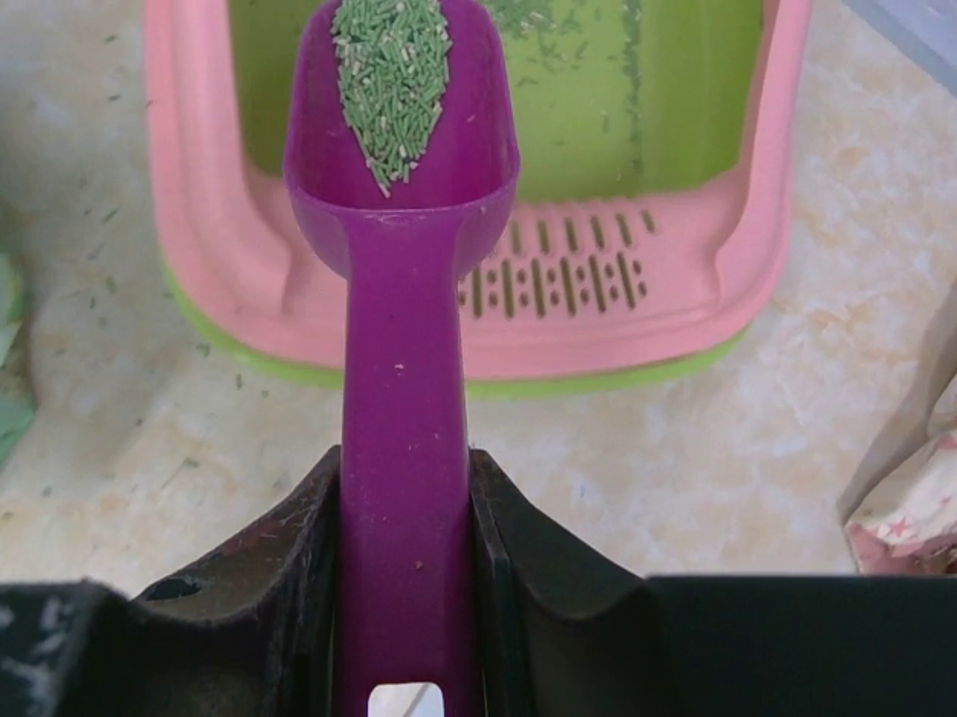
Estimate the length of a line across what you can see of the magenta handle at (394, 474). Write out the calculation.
Physical size ≈ 2.1 cm
Opposite edges: (342, 474), (467, 474)
Apparent size = 467 - 342 = 125 px
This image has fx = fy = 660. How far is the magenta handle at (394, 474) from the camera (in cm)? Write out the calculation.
Depth = focal length * physical size / apparent size = 660 * 2.1 / 125 = 11.1 cm
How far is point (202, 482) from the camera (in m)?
0.34
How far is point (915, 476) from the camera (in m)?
0.37
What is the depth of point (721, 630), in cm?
3.3
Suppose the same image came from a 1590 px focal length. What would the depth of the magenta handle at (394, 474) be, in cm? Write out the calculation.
Depth = focal length * physical size / apparent size = 1590 * 2.1 / 125 = 26.7 cm
